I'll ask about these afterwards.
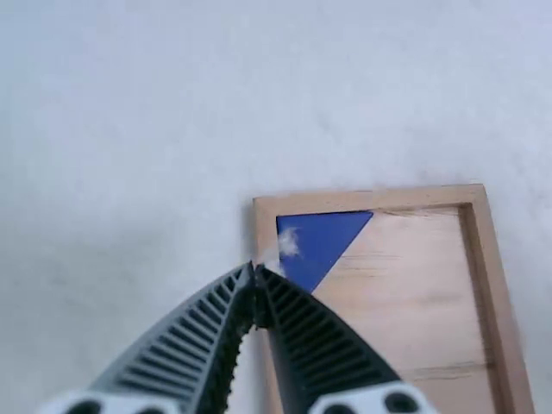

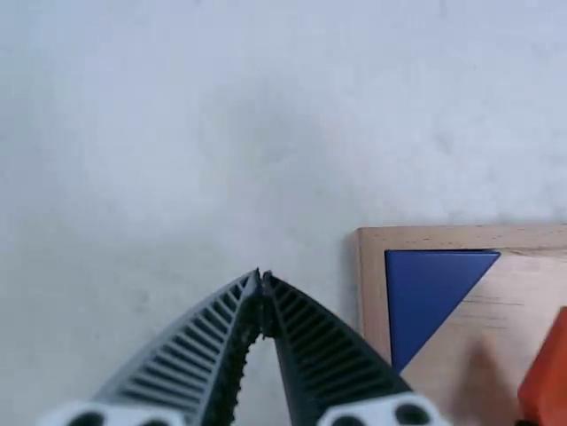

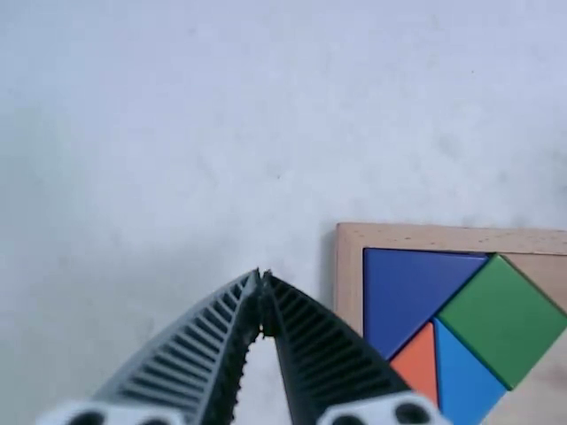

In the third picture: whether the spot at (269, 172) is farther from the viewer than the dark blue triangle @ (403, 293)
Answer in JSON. {"value": true}
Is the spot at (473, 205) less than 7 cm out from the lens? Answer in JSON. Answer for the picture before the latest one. {"value": false}
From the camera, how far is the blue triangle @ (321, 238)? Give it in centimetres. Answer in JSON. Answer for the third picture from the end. {"value_cm": 16.9}
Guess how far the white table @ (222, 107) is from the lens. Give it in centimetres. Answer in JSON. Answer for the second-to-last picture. {"value_cm": 16.0}
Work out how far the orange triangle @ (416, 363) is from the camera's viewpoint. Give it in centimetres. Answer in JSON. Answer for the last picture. {"value_cm": 13.1}
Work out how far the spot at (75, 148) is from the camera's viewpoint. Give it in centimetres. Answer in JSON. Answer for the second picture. {"value_cm": 15.4}
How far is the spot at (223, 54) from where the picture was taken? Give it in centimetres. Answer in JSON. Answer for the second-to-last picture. {"value_cm": 16.3}
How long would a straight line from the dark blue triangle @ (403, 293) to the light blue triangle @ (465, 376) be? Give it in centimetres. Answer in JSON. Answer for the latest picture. {"value_cm": 3.1}
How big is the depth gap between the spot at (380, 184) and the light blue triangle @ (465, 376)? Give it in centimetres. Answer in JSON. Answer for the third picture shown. {"value_cm": 3.0}
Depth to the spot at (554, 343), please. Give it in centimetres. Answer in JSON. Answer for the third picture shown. {"value_cm": 14.0}
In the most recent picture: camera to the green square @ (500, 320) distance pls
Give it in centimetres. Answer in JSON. {"value_cm": 13.3}
